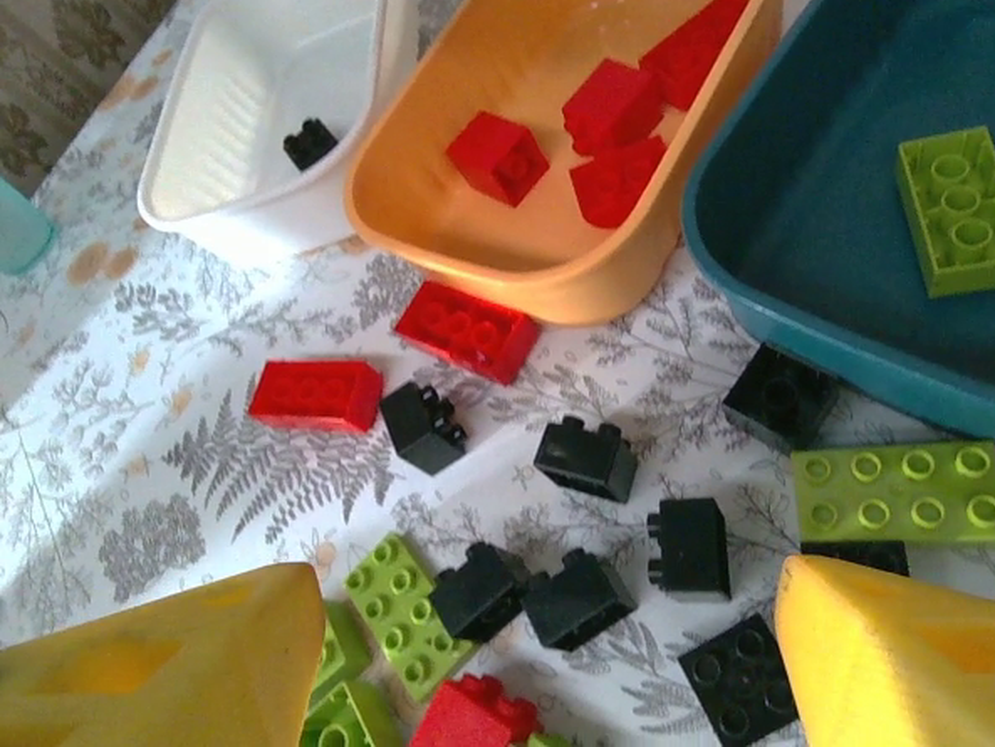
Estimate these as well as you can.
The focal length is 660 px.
**After spinning the image a full circle, would the green brick at pixel (970, 242) lie right or left of centre?**
Right

**If the gripper moves left in the camera's view, relative to the green brick at pixel (970, 242) is it heading away from it or toward it?**
Away from it

